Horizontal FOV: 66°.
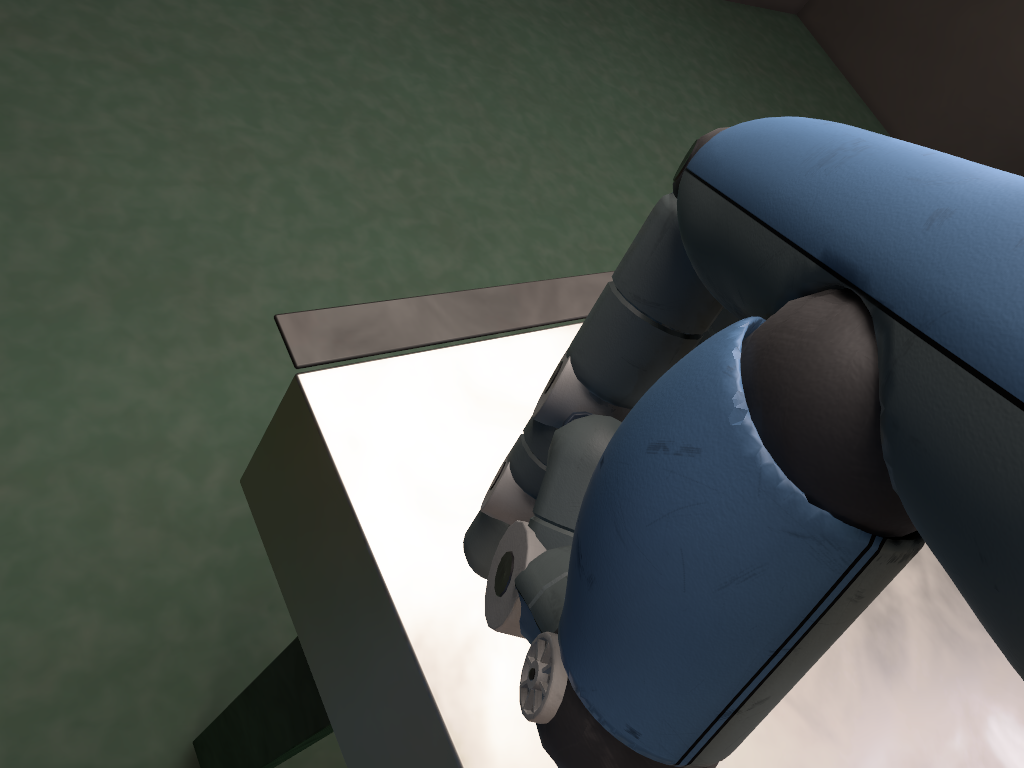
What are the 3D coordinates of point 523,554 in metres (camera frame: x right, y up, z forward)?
(0.003, -0.043, 0.199)

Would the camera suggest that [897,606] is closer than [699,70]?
Yes

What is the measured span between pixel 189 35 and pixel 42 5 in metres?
0.250

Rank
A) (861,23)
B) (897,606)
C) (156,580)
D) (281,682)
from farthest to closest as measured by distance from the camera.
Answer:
(861,23), (156,580), (281,682), (897,606)

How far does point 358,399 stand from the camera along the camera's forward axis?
1.218 feet

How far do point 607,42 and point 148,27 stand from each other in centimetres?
136.2

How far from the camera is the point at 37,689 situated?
2.969ft

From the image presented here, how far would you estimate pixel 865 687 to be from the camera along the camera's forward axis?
0.432 meters

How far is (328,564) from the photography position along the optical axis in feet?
1.217

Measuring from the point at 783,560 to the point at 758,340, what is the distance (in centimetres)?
3.3

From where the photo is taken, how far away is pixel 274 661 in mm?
659

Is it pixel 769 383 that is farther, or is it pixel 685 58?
pixel 685 58

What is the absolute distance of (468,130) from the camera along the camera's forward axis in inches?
72.24

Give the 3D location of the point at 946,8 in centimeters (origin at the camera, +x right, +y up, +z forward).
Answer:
(159.2, 137.6, 289.7)

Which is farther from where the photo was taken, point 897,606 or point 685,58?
point 685,58

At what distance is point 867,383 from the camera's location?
0.344ft

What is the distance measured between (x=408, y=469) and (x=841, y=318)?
0.902ft

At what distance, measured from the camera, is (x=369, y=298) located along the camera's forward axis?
4.708 ft

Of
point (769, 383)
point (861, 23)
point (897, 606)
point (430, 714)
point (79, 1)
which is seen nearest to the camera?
point (769, 383)

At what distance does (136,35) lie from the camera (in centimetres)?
149.4

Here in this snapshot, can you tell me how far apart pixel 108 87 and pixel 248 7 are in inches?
16.92

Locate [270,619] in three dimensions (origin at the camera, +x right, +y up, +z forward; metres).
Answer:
(-0.326, -0.317, 1.066)

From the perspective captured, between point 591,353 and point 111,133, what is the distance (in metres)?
1.402
